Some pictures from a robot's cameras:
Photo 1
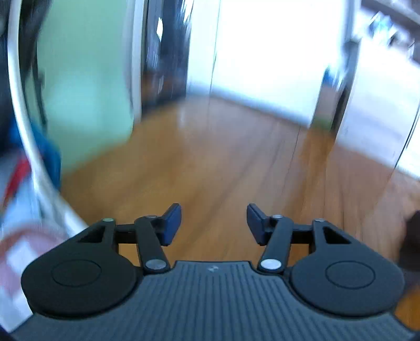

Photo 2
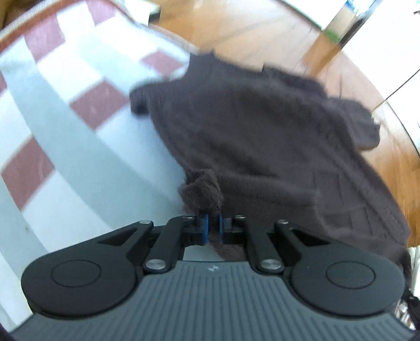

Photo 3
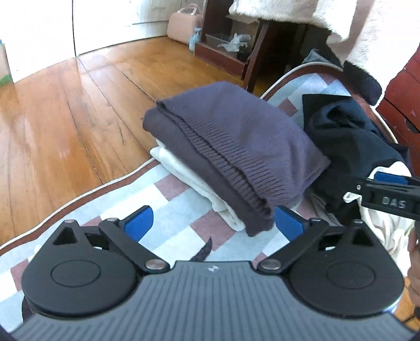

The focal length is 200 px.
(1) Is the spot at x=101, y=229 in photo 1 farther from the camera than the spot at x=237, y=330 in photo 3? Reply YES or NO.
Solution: YES
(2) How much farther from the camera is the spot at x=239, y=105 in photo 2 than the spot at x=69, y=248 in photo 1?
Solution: 18.2cm
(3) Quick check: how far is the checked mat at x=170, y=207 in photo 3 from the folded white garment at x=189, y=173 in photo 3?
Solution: 7.5cm
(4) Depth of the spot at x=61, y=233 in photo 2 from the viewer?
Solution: 13.7cm
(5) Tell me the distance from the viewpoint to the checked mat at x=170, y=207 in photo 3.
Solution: 36.3cm
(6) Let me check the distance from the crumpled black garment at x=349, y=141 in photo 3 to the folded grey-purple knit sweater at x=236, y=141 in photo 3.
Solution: 25.3cm
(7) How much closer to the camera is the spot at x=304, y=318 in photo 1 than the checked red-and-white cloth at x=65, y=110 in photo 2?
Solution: 14.0cm
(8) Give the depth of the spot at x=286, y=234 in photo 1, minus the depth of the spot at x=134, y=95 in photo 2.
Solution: -12.5cm
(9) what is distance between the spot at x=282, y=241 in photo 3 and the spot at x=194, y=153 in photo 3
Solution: 23.6cm
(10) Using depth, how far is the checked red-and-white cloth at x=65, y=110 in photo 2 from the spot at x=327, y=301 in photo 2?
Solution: 28.2cm
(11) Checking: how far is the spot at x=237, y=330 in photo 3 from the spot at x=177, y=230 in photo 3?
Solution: 31.8cm
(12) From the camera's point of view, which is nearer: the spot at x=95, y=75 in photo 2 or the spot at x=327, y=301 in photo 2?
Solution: the spot at x=327, y=301 in photo 2
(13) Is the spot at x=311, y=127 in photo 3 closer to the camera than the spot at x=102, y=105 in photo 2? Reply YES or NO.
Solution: NO
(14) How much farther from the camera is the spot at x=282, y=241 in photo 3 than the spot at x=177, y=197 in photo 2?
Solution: 15.9cm
